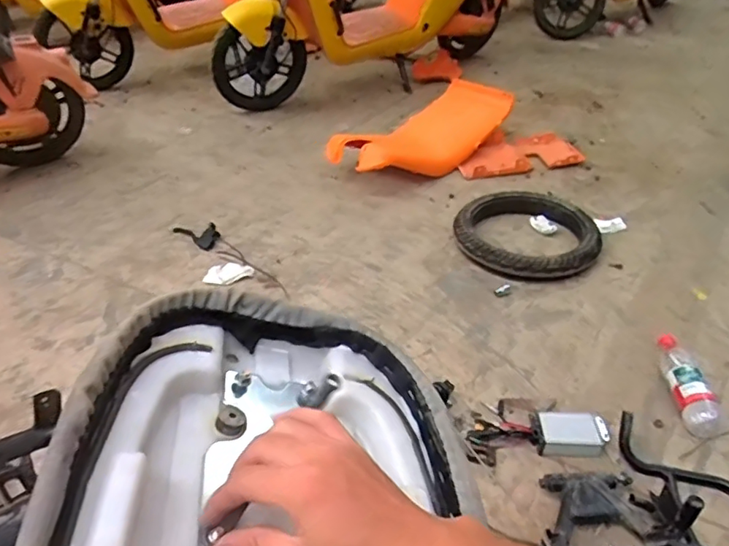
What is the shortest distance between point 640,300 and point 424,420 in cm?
96.1

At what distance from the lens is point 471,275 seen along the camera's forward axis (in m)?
1.32

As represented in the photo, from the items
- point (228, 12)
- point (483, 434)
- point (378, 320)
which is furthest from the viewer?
point (228, 12)

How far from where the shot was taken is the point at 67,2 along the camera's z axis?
1.96 meters

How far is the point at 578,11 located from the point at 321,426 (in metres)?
2.21

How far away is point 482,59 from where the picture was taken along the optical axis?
2131 millimetres

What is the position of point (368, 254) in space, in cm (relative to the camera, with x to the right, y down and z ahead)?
(1.0, -4.6, 137.9)

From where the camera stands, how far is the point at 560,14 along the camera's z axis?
7.126ft

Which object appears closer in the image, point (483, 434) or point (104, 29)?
point (483, 434)

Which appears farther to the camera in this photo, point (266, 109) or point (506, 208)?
point (266, 109)

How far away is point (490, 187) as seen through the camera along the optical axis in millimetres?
1556

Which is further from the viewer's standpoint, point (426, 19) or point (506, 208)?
point (426, 19)

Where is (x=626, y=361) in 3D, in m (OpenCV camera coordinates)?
(0.518, 0.176, 1.093)

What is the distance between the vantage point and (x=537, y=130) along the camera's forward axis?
1.79m

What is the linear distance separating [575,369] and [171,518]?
0.93m

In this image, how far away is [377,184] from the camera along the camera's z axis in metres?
1.64

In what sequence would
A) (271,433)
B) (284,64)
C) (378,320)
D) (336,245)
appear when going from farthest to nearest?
(284,64) → (336,245) → (378,320) → (271,433)

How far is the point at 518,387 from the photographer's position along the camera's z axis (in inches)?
42.29

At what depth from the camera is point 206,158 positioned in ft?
5.56

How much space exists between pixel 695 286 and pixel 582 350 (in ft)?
1.05

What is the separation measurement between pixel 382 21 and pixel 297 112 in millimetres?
453

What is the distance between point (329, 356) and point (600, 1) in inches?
81.17

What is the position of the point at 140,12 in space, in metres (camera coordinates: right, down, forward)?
(-0.836, -0.972, 2.063)
